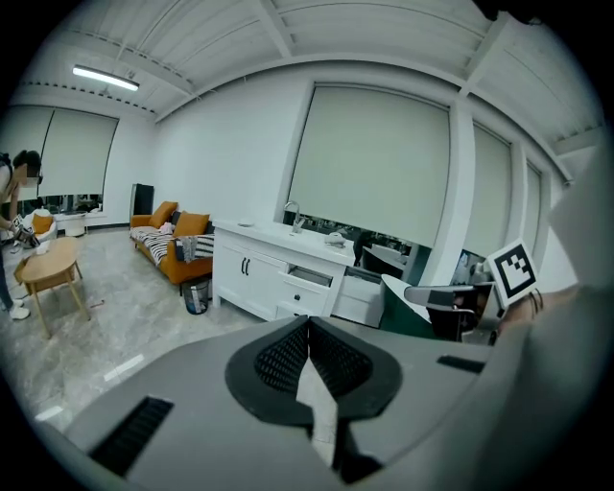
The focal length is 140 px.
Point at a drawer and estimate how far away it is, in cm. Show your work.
Location: (308, 295)
Opposite edges: (280, 287), (325, 302)
Apparent size = √((325 − 280)² + (302 − 287)²) = 47 px
Actual size ≈ 26.1 cm
Distance = focal length × actual size ÷ apparent size = 140 × 26.1 ÷ 47 = 77.7 cm
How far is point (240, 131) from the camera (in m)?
1.379
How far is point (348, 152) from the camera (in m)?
1.275
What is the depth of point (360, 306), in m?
1.284
